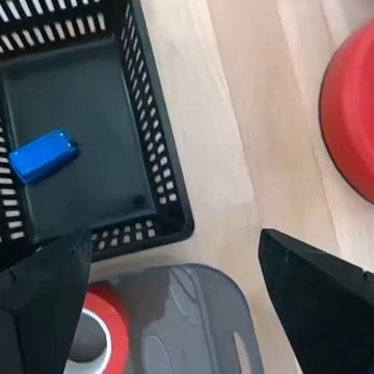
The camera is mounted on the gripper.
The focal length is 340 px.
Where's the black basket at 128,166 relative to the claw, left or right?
left
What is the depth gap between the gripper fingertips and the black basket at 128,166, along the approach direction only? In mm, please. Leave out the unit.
118
